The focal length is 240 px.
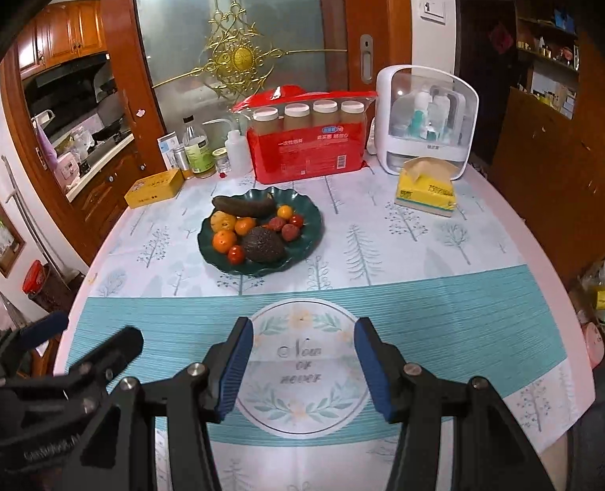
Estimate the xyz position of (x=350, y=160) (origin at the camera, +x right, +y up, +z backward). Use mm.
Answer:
(121, 217, -579)

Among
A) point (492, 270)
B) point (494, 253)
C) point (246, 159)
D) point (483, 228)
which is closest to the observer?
point (492, 270)

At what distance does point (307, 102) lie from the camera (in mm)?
470

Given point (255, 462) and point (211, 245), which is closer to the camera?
point (255, 462)

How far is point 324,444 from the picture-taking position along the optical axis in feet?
0.694

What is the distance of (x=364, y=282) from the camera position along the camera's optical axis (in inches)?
14.61

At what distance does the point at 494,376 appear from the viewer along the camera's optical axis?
8.96 inches

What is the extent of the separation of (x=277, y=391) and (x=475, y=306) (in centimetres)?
32.9

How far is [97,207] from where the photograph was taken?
1099mm

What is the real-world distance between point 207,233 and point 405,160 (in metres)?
0.492

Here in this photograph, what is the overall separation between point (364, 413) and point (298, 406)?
0.268 ft

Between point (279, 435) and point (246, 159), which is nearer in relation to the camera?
point (279, 435)

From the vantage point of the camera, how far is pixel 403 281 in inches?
14.30

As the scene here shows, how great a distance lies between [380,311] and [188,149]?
625 millimetres

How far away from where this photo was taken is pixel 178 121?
62.9 centimetres

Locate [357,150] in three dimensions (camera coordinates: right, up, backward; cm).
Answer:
(13.6, 23.7, -56.0)

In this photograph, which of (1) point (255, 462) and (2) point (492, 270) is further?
(2) point (492, 270)

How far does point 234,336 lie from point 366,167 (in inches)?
24.47

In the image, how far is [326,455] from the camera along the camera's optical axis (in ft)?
0.660

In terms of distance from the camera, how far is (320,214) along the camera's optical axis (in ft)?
1.497

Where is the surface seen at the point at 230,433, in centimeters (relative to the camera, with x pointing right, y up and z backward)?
(-9.1, -23.2, -22.4)

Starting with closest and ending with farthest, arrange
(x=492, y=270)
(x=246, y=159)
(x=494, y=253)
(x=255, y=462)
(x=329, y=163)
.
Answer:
(x=255, y=462) < (x=492, y=270) < (x=494, y=253) < (x=329, y=163) < (x=246, y=159)

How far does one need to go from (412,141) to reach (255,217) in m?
0.402
